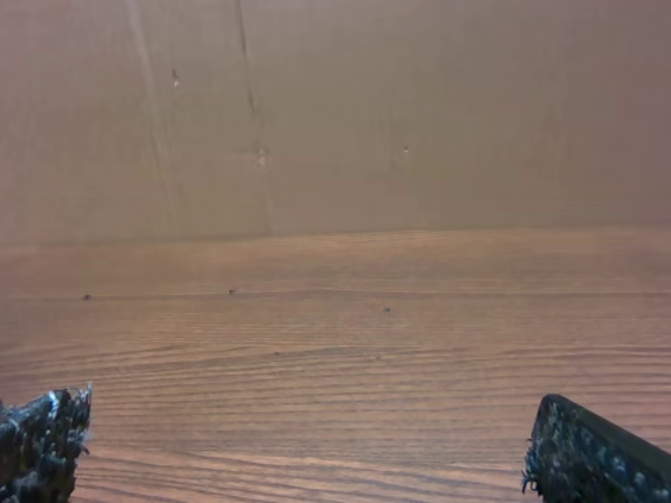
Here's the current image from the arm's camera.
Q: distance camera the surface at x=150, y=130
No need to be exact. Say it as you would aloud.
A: sixty-one centimetres
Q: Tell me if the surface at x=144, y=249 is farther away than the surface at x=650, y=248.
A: yes
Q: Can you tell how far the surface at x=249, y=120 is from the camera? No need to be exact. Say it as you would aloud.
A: fifty-nine centimetres
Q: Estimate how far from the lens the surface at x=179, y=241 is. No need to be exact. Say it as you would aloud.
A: sixty-seven centimetres
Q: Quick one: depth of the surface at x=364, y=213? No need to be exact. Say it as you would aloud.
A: sixty-three centimetres
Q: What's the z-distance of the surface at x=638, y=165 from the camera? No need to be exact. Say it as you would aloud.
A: fifty-seven centimetres
